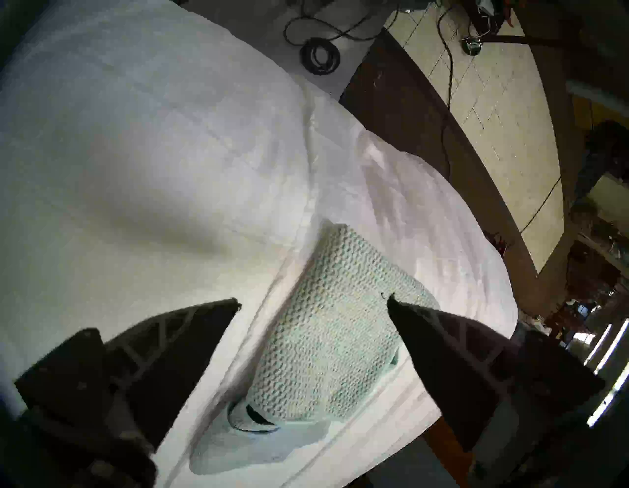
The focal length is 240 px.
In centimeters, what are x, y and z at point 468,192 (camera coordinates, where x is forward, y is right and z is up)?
(142.9, 100.1, 29.8)

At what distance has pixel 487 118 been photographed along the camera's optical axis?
119.1 centimetres

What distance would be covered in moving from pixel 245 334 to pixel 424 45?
121.9 centimetres

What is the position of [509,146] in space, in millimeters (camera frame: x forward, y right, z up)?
(1400, 1343, 623)

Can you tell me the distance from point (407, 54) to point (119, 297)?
1.164m

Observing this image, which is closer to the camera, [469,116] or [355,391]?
[355,391]

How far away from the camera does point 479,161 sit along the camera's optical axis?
1.339 m

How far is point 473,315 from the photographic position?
35.3 cm

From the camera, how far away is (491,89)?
1.095 m

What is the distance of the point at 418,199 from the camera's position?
0.363 m

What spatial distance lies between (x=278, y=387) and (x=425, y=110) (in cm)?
121.7

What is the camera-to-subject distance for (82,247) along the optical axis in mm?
87

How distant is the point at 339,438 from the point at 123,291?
389 mm

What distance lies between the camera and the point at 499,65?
1.032 metres

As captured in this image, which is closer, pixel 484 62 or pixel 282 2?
pixel 282 2

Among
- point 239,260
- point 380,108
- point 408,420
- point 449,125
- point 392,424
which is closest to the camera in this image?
point 239,260

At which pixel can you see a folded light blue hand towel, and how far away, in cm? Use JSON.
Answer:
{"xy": [238, 449], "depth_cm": 18.2}

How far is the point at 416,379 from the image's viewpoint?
33.4cm
